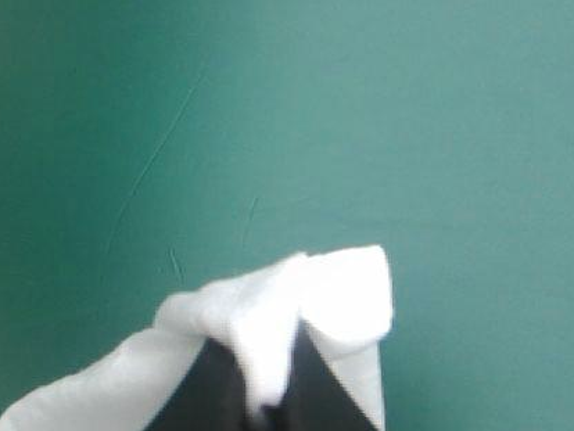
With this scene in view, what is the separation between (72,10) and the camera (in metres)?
0.263

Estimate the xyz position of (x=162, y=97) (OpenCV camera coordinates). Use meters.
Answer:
(-0.047, -0.044, 0.254)

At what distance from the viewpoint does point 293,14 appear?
256 millimetres

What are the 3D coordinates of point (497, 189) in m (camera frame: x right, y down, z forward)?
(0.072, -0.009, 0.239)

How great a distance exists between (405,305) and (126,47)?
0.141 meters

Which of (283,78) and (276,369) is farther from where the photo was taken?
(283,78)

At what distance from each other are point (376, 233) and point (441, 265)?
2.4 centimetres

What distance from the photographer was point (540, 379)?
22.8 centimetres

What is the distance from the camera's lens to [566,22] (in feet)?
0.809

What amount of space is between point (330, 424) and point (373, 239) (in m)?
0.157

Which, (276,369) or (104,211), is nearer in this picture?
(276,369)

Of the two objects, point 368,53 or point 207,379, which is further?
point 368,53

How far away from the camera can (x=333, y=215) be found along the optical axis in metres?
0.242

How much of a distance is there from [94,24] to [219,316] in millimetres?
184

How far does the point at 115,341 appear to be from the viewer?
0.240 meters

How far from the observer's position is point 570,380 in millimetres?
227

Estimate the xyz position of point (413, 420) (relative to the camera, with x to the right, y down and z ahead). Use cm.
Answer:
(4.1, 6.7, 22.9)

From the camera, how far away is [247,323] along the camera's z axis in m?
0.112

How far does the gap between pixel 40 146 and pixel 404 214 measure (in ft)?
0.450

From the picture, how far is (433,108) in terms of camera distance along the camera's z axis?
24.5 cm

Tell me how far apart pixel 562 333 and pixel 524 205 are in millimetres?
43
